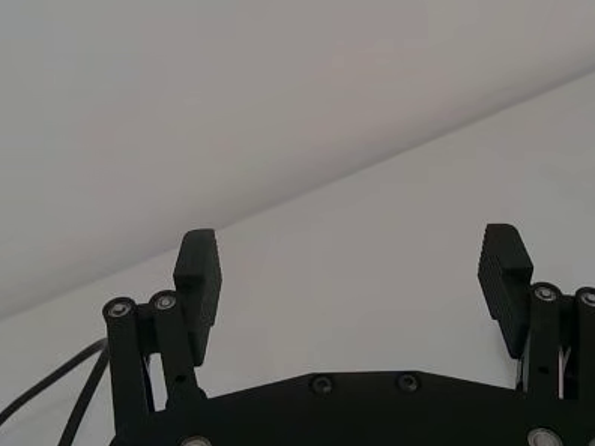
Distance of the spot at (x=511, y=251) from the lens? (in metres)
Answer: 0.163 m
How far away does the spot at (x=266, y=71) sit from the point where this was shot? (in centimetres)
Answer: 43.6 cm
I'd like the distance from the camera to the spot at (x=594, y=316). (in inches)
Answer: 5.6 in
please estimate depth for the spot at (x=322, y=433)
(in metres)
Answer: 0.111 m
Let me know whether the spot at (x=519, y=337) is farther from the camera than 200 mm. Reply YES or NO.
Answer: NO
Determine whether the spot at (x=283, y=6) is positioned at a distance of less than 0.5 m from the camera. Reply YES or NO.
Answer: YES
